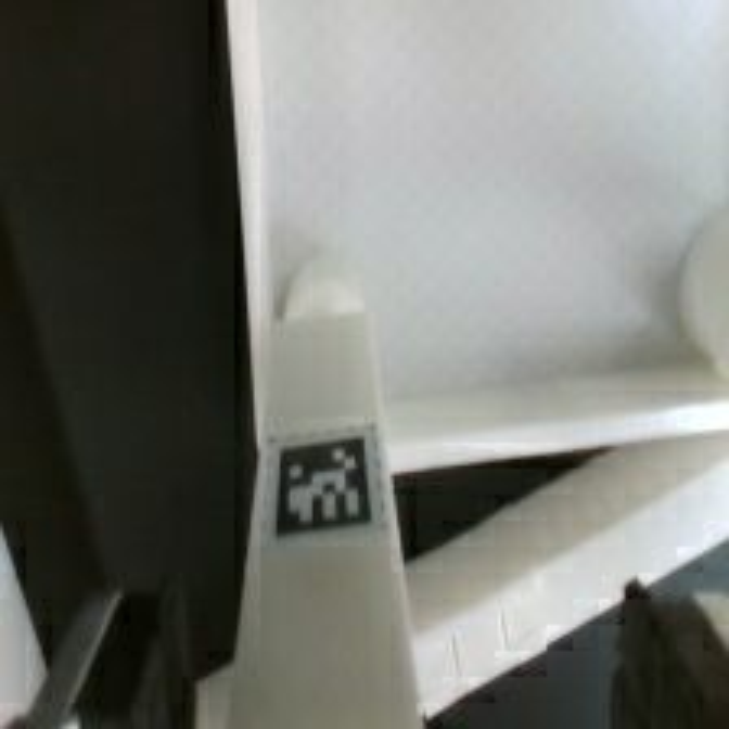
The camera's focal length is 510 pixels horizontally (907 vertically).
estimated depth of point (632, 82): 20 cm
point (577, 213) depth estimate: 21 cm
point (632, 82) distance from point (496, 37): 6 cm
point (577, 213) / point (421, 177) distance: 6 cm
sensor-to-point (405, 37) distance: 19 cm
